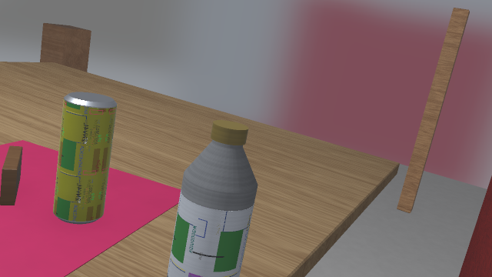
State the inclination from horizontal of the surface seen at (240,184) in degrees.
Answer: 58°.
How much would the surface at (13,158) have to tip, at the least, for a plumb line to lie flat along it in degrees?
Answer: 90°.
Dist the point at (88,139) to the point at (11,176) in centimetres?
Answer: 10.4 cm.
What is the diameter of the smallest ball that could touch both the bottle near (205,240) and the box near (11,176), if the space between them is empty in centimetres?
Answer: 20.6 cm.
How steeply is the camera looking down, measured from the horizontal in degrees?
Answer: 14°.
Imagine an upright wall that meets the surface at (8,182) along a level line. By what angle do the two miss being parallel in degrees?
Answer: 0°.
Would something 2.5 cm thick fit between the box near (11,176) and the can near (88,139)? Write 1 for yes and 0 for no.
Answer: 1
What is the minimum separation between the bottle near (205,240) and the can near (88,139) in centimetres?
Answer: 12.2 cm.
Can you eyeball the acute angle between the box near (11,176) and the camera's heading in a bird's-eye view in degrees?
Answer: 24°.
